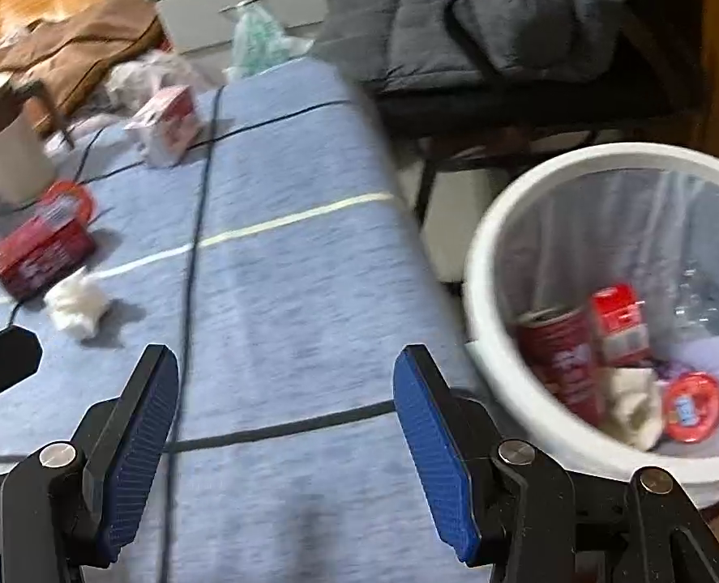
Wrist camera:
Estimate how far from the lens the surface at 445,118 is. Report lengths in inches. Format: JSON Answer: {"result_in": 24.3}
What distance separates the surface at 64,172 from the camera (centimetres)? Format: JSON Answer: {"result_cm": 47.6}
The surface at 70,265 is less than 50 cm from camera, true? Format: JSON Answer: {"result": true}
